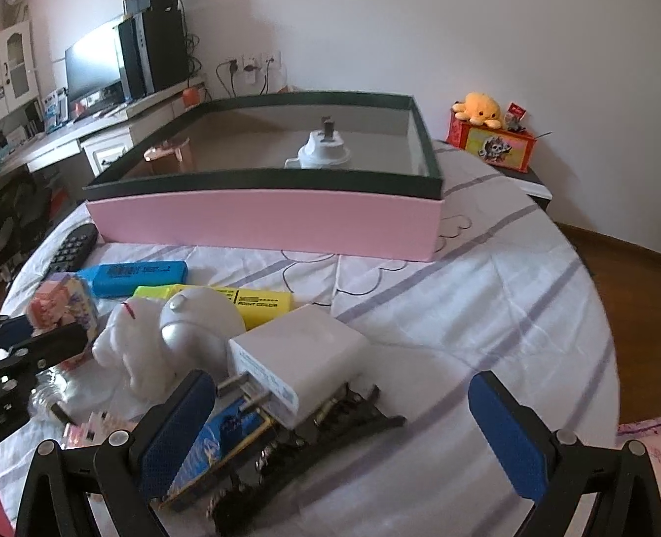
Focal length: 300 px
Looking through the camera, the white charger at pixel x=296, y=359 is about 0.108m away.
The distance from the black hair clip at pixel x=296, y=463 to the blue pack at pixel x=212, y=448 is 0.034m.
The white charger at pixel x=296, y=359 and point x=378, y=200 are 0.099m apart.
